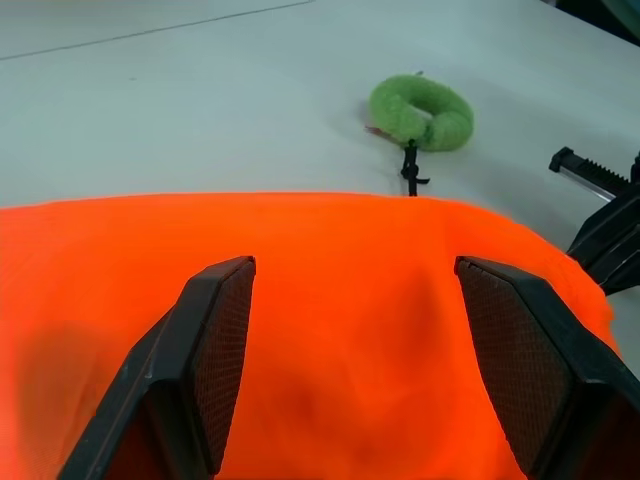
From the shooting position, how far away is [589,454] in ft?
0.20

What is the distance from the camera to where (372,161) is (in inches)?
9.76

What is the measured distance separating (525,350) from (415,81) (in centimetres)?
23.5

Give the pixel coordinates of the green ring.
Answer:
(421, 113)

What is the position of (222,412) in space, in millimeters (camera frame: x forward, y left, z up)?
(74, 18, -32)

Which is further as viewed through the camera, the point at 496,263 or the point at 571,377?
the point at 496,263

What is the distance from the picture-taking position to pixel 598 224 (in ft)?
0.54

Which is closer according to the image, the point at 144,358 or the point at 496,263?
the point at 144,358

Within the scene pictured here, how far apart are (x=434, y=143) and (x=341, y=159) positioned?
0.07 metres

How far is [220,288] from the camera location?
0.254ft

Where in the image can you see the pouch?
(330,330)

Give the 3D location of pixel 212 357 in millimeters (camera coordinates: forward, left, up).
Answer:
(70, 19, -21)

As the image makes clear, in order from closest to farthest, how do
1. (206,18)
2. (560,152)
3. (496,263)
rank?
(496,263)
(560,152)
(206,18)

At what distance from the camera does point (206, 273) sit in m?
0.08

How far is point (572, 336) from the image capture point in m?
0.07

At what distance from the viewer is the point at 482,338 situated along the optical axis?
0.09 meters

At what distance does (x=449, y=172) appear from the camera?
258 mm

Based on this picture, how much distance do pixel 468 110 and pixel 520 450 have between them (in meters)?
0.25

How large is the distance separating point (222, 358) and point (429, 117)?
240mm
